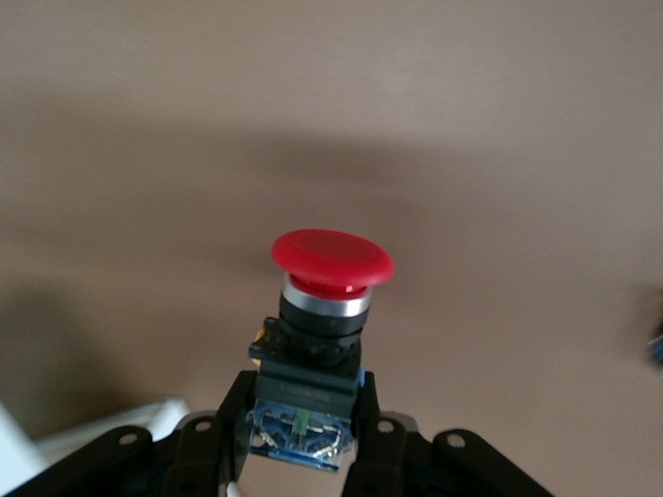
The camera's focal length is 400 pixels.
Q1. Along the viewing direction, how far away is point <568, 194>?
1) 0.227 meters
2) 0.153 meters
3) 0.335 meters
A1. 3)

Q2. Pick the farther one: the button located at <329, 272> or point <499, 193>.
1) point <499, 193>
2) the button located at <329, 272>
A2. 1)

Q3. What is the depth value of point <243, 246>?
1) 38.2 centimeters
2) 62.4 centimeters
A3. 1)

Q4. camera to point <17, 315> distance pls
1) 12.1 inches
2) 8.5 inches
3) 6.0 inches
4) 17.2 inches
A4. 4)

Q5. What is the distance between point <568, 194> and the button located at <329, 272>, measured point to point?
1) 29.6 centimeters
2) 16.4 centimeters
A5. 1)

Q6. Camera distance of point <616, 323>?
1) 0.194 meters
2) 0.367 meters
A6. 2)

